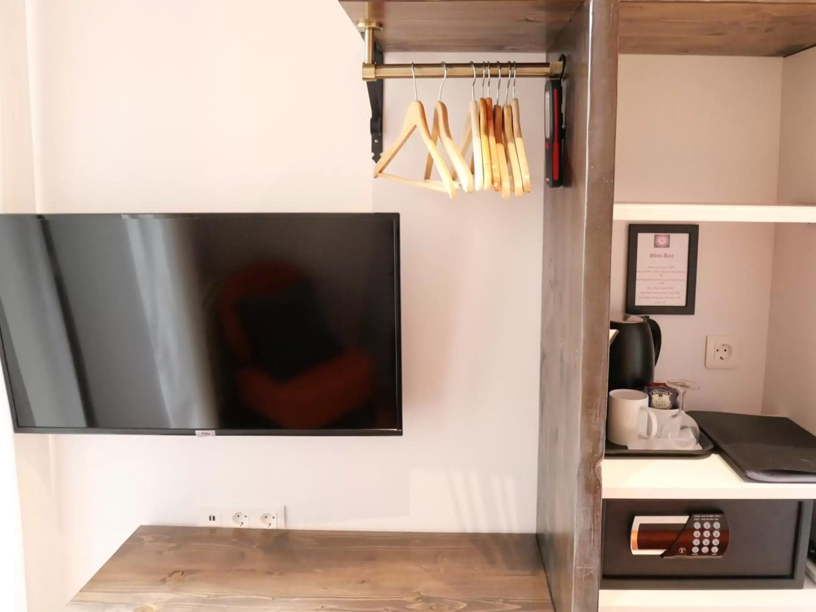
What's the as-the-crow-flies distance from the white shelf at x=709, y=481 to the black electric kettle at x=633, y=353? Use m. Format: JSON
=> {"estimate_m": 0.29}
Please report the distance between the lens and the black electric kettle at x=633, y=353. Use m. Format: JSON
=> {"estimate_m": 1.65}
